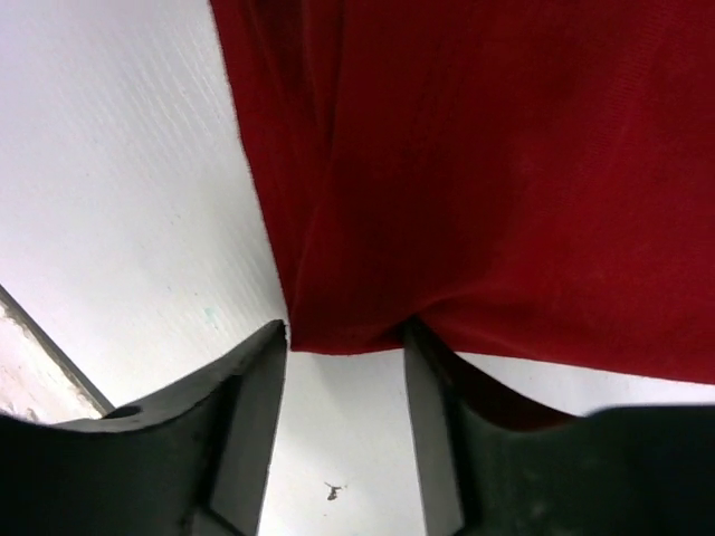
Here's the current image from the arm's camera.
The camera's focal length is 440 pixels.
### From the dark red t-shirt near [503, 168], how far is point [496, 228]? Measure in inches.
0.6 inches

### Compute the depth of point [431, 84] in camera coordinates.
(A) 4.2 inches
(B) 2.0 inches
(A)

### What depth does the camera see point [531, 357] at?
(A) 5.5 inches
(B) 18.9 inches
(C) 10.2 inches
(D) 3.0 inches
(A)

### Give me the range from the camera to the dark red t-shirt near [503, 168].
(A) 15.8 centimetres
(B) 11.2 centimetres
(B)

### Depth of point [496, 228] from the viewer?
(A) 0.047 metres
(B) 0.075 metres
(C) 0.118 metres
(C)

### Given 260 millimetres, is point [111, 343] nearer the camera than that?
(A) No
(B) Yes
(B)

